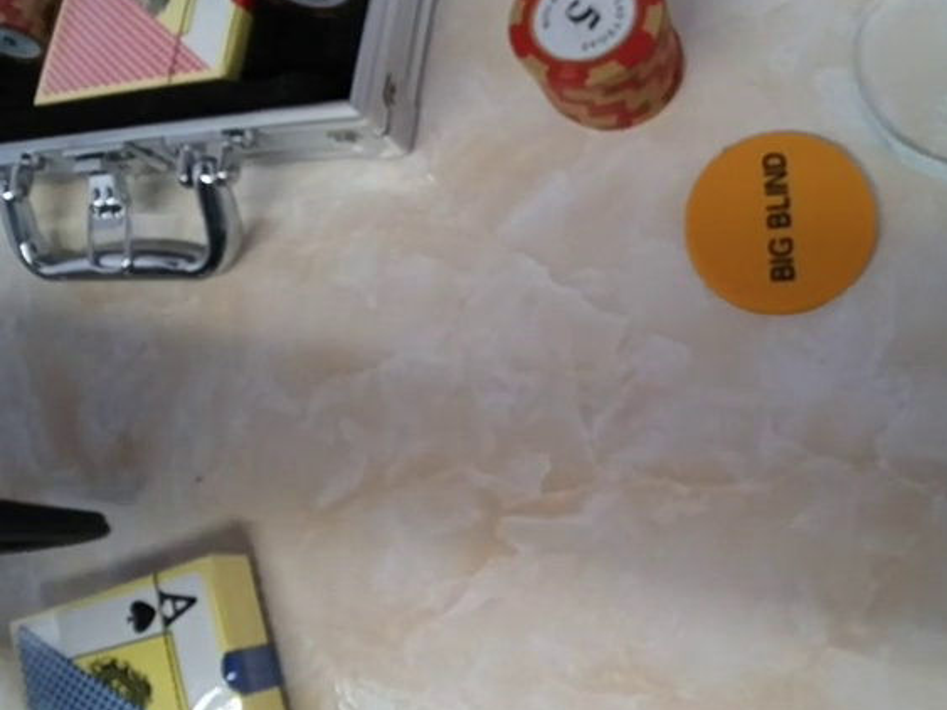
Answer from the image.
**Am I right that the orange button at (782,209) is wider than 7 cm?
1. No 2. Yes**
1

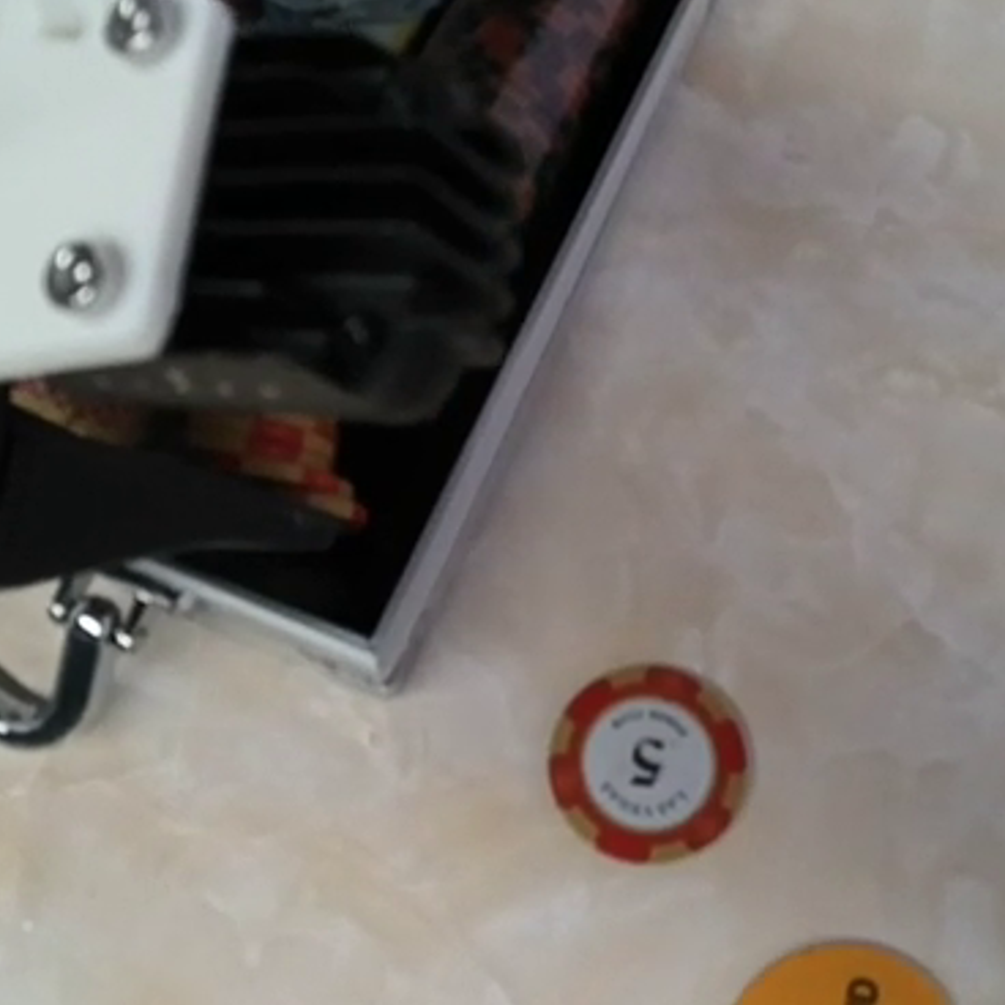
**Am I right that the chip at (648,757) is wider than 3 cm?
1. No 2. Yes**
2

